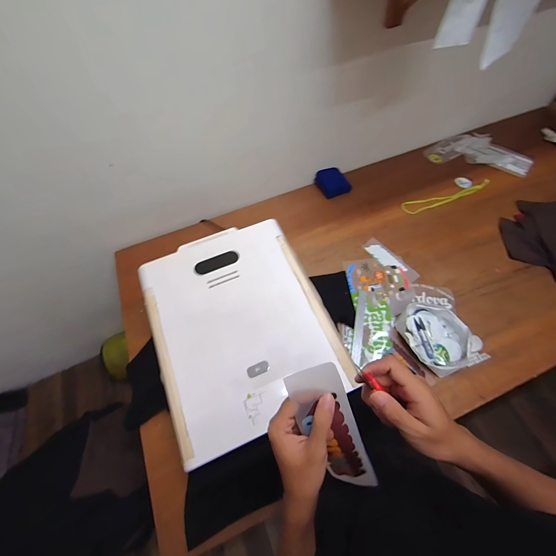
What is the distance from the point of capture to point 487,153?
3.820 ft

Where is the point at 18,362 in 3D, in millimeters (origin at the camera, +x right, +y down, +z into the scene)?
(-1438, 470, 1559)

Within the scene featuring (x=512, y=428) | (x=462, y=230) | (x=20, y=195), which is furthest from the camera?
(x=20, y=195)

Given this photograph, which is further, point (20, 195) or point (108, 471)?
point (20, 195)

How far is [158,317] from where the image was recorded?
68.0 centimetres

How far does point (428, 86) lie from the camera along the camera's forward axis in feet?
3.530

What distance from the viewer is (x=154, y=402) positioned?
31.51 inches

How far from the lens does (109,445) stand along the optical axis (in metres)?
0.896

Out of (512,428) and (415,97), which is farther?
(512,428)

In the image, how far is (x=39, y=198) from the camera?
60.34 inches

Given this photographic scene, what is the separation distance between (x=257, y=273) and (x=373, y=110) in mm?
815

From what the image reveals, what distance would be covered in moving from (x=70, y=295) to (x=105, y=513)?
125.4 cm

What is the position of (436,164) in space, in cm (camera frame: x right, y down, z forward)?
(65.2, -46.6, 116.1)

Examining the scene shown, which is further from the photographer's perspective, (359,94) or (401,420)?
(359,94)

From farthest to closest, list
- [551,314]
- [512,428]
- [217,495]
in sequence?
[512,428] → [551,314] → [217,495]

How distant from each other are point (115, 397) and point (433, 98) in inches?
79.66

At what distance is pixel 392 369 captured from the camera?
0.303 meters

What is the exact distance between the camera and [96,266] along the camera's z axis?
1.784 m

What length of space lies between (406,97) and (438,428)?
1.212 metres

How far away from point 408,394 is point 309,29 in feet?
3.442

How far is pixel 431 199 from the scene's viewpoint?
106.4cm

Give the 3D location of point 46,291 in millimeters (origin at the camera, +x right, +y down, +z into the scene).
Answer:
(-1316, 75, 1601)

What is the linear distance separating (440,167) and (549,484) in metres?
1.136
